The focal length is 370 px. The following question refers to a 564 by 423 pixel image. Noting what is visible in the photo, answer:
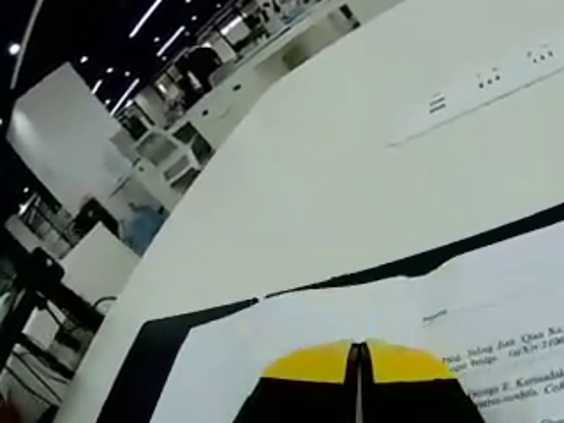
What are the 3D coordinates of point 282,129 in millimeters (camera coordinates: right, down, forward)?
(0, -111, 498)

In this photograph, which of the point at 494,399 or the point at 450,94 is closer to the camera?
the point at 494,399

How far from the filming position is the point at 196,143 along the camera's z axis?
3.023 m

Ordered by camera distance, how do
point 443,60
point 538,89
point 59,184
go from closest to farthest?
1. point 538,89
2. point 443,60
3. point 59,184

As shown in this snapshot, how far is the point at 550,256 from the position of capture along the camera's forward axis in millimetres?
95

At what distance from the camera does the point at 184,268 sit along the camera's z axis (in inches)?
14.81

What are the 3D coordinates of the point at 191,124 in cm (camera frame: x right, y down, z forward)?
(-78.7, -72.0, 304.4)

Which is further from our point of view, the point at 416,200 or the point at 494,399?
the point at 416,200

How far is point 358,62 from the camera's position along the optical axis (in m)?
0.503

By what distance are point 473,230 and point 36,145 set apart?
4874 millimetres

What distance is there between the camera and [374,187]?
226 millimetres

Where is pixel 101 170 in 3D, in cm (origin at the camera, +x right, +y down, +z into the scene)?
(-223.2, -45.6, 416.3)

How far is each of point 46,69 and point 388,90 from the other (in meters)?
5.215

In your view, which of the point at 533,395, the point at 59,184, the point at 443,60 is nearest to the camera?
the point at 533,395

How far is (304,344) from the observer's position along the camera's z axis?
15.7 cm

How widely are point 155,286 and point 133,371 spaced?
127 mm

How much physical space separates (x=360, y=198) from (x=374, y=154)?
0.047 meters

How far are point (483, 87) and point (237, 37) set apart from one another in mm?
5726

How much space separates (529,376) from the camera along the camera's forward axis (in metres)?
0.076

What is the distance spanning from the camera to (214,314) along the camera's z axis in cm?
25.7

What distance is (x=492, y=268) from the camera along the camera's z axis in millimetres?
110

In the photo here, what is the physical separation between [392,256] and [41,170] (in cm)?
493.9
